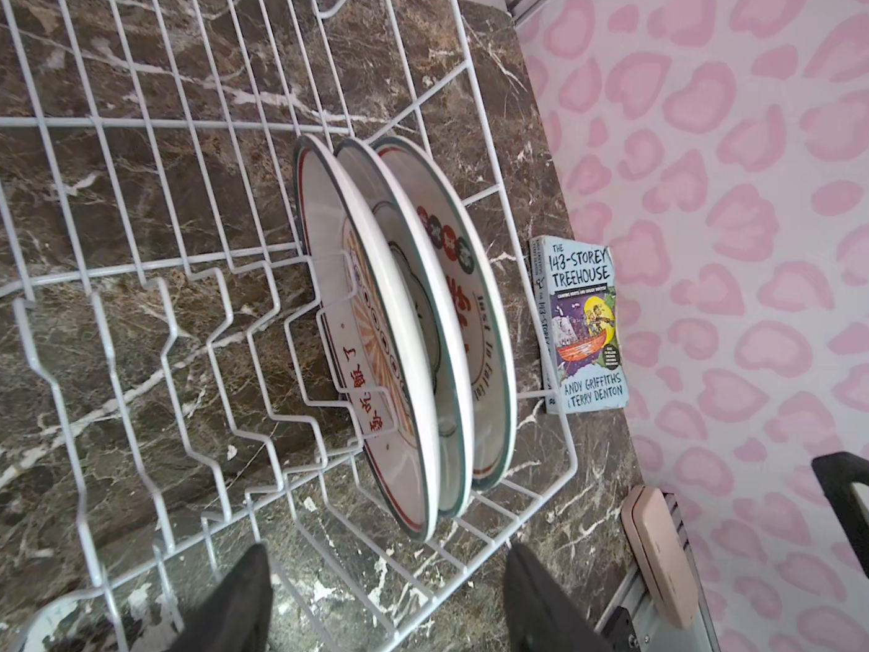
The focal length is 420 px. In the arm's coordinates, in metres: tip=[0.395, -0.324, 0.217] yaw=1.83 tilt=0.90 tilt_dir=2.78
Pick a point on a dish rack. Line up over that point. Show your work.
Dish rack: pixel (308, 495)
Where the gripper would land: (181, 483)
Offset right in the picture ~ 0.085 m
Offset up in the picture ~ -0.014 m
Picture right, in the arm's axes = (cos(yaw), sin(yaw)) = (cos(1.83), sin(1.83)) = (-0.256, 0.967)
Picture up, in the arm's axes = (-sin(yaw), cos(yaw)) = (-0.967, -0.256)
Move = offset right * picture right + offset up * picture up = 0.085 * (-0.256, 0.967) + (-0.014) * (-0.967, -0.256) = (-0.008, 0.086) m
New position = tip + move = (0.395, -0.324) + (-0.008, 0.086) = (0.387, -0.238) m
Distance to move = sqrt((-0.008)**2 + 0.086**2) = 0.086 m
Lined up before moving (within 0.02 m)? 0.086 >= 0.02, so no
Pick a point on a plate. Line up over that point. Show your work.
Plate: pixel (398, 222)
Where the gripper would land: (181, 483)
Offset right in the picture ~ 0.032 m
Offset up in the picture ~ 0.101 m
Picture right, in the arm's axes = (cos(yaw), sin(yaw)) = (cos(1.83), sin(1.83)) = (-0.256, 0.967)
Picture up, in the arm's axes = (-sin(yaw), cos(yaw)) = (-0.967, -0.256)
Move = offset right * picture right + offset up * picture up = 0.032 * (-0.256, 0.967) + 0.101 * (-0.967, -0.256) = (-0.106, 0.005) m
New position = tip + move = (0.395, -0.324) + (-0.106, 0.005) = (0.289, -0.319) m
Distance to move = sqrt((-0.106)**2 + 0.005**2) = 0.106 m
Lined up before moving (within 0.02 m)? 0.106 >= 0.02, so no
